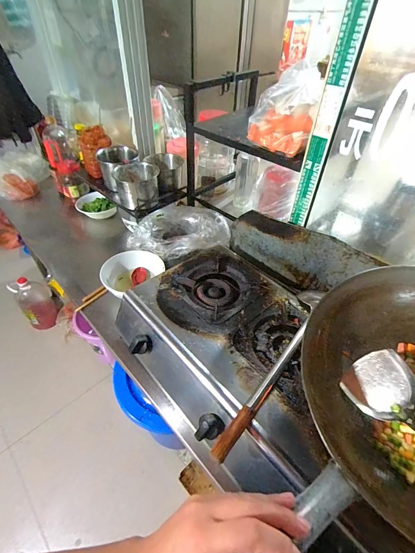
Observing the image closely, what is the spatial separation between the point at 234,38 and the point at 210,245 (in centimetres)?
235.4

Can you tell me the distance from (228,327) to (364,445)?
29.4 cm

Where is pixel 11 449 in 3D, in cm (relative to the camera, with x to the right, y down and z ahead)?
(-86.1, 76.0, 122.9)

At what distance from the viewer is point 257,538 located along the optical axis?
0.204 metres

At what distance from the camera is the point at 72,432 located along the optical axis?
1363mm

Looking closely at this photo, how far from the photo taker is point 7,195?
112.3cm

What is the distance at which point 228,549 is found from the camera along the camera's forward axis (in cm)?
20.1

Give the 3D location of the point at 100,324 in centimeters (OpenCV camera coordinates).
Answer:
(-29.2, 13.0, 76.3)

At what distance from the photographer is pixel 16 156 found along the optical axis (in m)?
1.152

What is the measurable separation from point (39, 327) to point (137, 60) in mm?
1446

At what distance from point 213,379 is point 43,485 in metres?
1.307

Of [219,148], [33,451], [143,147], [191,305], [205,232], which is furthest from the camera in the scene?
[33,451]

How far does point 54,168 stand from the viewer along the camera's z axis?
3.525 ft

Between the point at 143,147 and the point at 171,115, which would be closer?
the point at 143,147

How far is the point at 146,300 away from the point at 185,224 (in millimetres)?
385

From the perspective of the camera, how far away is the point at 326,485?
291 millimetres

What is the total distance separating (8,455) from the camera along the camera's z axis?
1220 millimetres

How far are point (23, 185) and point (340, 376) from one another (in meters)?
1.276

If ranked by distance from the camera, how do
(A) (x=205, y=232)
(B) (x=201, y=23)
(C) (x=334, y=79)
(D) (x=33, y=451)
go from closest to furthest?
1. (C) (x=334, y=79)
2. (A) (x=205, y=232)
3. (D) (x=33, y=451)
4. (B) (x=201, y=23)

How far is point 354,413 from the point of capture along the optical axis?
453 mm

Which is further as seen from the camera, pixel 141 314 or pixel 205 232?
pixel 205 232

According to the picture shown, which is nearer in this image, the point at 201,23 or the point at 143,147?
the point at 143,147

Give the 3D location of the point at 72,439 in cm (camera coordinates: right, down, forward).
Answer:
(-65.2, 78.9, 135.7)
